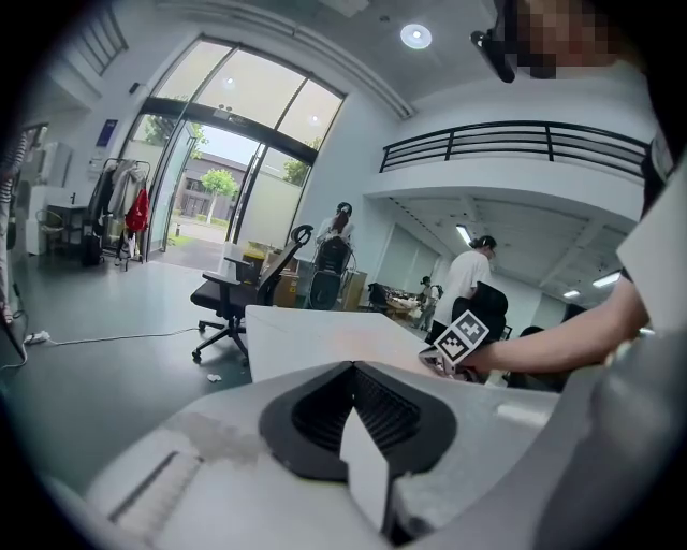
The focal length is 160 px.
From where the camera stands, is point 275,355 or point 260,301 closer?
point 275,355

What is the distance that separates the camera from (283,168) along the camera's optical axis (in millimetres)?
2444

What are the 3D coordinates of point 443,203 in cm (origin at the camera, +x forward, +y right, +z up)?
(263.9, 180.3, 146.0)

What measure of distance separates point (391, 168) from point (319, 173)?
1.476 meters

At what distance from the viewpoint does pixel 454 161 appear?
5.412ft

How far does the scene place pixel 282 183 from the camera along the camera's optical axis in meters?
2.526

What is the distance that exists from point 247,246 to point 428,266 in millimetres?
5291

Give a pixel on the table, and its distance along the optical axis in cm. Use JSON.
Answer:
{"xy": [311, 333], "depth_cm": 48.3}

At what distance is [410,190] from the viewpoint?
2308 millimetres

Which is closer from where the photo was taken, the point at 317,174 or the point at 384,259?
the point at 317,174

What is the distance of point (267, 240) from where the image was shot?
2.723m

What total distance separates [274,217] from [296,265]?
1.074 meters

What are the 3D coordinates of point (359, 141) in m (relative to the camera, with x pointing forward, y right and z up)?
(2.676, 0.213, 2.820)

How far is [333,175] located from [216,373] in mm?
3268

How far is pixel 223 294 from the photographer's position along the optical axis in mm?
855

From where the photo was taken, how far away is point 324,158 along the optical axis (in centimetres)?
253.5

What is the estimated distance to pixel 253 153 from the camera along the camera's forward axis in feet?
6.945

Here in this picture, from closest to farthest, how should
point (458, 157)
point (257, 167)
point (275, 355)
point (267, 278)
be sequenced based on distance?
point (275, 355) → point (267, 278) → point (458, 157) → point (257, 167)

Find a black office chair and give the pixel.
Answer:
[232, 295]
